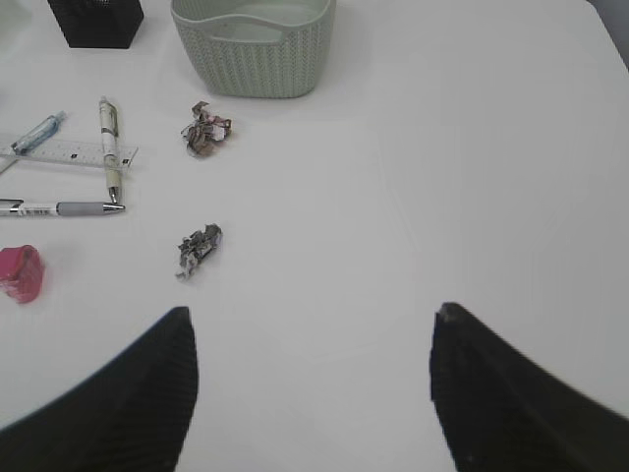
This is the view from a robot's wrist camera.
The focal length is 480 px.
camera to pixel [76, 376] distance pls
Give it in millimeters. 342
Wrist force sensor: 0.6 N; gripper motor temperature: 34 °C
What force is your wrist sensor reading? 0.6 N
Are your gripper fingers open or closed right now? They are open, with a wide gap between them.
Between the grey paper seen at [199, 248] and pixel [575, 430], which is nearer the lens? pixel [575, 430]
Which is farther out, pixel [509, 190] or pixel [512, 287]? pixel [509, 190]
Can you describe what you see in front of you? A white tabletop with pens and a clear ruler on the left, two small crumpled dark pieces, a small red object, and a grey-green basket at the top, with two dark gripper fingers at the bottom.
